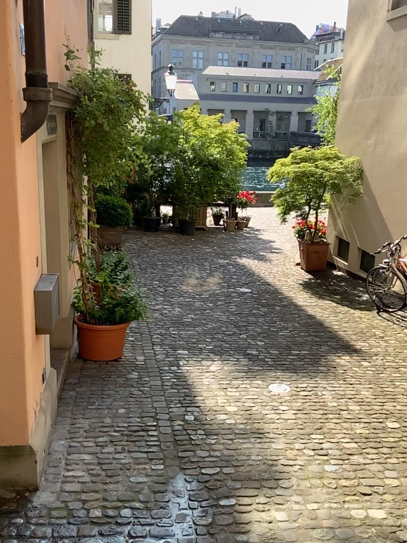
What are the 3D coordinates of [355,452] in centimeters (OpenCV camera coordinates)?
(103, 122, 395)

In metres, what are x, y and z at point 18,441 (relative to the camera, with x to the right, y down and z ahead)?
(-1.06, 0.97, 3.34)

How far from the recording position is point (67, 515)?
10.2 ft

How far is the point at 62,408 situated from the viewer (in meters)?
4.39

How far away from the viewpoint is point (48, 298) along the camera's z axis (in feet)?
12.7

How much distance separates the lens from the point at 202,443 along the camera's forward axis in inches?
156

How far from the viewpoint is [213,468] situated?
3666 millimetres

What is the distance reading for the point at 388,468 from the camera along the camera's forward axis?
375 centimetres

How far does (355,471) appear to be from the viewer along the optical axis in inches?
146

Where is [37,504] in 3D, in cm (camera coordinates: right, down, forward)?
(-90, 127, 318)

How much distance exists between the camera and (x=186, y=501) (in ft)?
10.8

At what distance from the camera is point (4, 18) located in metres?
2.71
